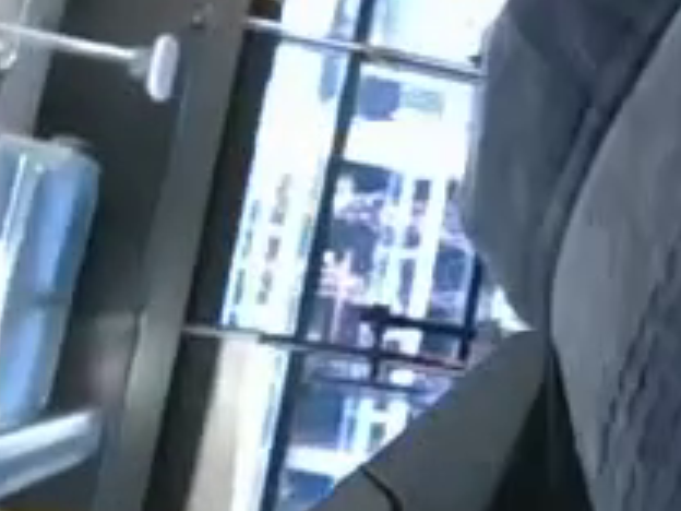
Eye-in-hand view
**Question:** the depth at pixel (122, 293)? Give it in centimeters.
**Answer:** Maybe 439.8 centimeters.

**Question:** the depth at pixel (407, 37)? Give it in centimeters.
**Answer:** Maybe 444.2 centimeters.

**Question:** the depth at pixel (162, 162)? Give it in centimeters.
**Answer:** Maybe 440.5 centimeters.

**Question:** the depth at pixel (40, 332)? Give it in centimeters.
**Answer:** Maybe 418.7 centimeters.

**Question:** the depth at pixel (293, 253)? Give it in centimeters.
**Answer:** Maybe 448.8 centimeters.

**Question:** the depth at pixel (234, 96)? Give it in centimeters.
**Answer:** Maybe 448.5 centimeters.

